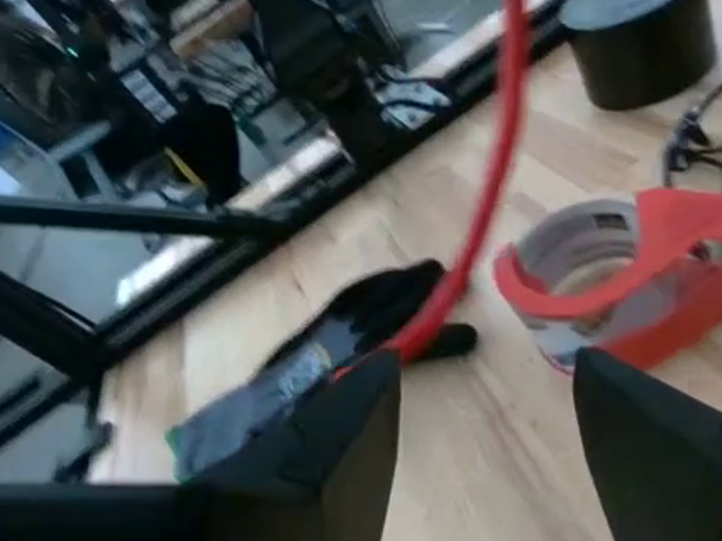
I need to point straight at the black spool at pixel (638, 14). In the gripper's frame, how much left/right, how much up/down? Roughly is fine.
Right by 13 centimetres, up by 9 centimetres
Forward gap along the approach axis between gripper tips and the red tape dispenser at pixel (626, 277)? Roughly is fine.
14 centimetres
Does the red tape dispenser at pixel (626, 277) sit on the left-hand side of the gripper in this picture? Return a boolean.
False
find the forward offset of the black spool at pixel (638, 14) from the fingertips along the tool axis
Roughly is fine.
33 centimetres
